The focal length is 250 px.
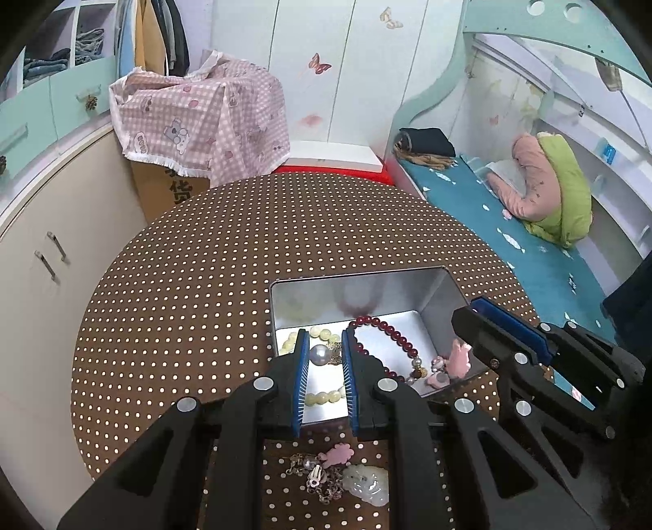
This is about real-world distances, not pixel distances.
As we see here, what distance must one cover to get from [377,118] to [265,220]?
1398 millimetres

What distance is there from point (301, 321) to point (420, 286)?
0.10 meters

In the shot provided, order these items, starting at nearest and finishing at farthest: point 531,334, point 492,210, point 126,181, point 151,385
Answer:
point 531,334, point 151,385, point 126,181, point 492,210

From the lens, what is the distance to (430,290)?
211mm

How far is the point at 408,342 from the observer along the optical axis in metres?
0.21

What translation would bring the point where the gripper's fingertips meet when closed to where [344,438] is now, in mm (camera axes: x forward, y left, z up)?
(29, -14, -89)

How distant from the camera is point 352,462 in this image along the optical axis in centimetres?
14.6

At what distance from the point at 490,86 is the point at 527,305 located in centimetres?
170.9

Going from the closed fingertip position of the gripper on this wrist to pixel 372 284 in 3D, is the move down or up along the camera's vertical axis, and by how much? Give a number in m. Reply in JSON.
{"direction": "up", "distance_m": 0.026}

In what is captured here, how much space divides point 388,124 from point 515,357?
5.348 feet

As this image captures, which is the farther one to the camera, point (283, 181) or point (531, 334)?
point (283, 181)

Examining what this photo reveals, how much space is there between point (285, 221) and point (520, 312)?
13.33 inches

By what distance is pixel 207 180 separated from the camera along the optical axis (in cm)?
79.0

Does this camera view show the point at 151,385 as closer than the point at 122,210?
Yes

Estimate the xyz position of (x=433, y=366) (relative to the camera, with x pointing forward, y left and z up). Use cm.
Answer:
(19.9, -9.4, -8.2)

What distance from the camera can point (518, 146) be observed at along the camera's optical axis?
1034mm

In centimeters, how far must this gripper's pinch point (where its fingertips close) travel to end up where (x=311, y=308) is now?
6.6

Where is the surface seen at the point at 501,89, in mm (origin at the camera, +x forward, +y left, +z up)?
(1049, -1184, 1250)

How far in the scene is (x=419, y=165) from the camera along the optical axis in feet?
4.13

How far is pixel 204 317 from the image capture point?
0.698ft

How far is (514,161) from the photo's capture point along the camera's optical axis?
1.10 m

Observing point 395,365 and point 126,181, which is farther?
point 126,181

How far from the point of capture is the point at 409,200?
1.306ft

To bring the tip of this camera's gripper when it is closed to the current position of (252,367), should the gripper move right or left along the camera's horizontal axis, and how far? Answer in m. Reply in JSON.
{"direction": "left", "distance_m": 0.060}

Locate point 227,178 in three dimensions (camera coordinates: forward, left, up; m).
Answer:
(0.721, 0.318, 0.303)

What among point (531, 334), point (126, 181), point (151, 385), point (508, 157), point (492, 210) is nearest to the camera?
point (531, 334)

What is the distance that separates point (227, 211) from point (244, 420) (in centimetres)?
31.1
